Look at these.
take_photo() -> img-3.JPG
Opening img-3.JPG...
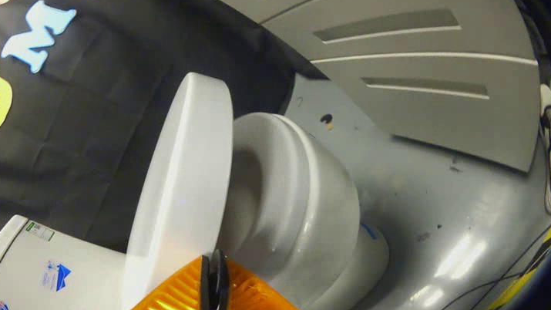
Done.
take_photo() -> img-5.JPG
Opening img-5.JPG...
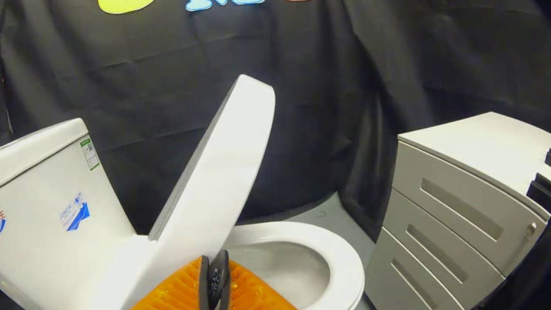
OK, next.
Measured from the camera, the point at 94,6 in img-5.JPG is 68 cm away.
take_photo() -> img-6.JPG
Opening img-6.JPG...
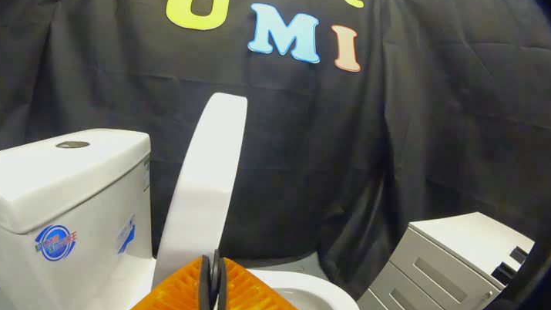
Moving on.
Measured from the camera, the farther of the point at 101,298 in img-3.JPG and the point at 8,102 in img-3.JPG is the point at 8,102 in img-3.JPG.
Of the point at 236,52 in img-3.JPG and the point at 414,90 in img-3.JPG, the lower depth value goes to the point at 414,90 in img-3.JPG.
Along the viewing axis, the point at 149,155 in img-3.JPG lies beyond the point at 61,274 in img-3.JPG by 61 cm.
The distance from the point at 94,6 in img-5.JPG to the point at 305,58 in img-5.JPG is 95 cm.
